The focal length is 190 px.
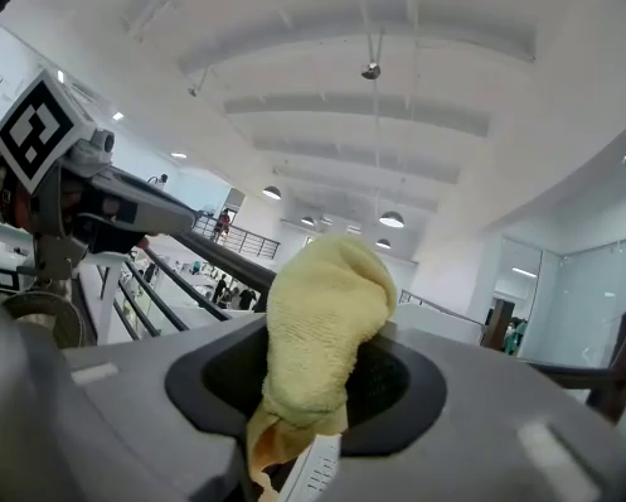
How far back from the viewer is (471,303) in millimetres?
2376

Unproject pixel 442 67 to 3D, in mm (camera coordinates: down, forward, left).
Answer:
(-2126, 1394, -1609)

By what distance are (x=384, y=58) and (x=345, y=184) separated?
3.606m

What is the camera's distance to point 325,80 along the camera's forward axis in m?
2.259

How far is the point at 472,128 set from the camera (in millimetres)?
2017

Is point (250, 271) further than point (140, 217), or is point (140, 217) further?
point (250, 271)

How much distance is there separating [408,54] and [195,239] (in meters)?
2.869

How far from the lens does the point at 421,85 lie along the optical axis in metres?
1.782

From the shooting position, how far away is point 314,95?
266.1cm

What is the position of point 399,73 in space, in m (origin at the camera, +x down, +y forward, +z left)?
(-2.273, 1.738, -1.179)

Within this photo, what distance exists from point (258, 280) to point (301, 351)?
567mm

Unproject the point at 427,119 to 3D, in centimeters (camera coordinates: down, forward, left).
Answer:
(-195.5, 224.7, -179.5)

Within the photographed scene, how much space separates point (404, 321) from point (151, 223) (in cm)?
208.8

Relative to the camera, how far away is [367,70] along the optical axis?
1.245 meters

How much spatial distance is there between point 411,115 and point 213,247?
326.4cm

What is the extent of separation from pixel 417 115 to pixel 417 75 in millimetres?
715

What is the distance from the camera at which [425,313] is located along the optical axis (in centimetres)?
174.2

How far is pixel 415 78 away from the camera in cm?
171.8

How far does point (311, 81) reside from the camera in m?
2.353
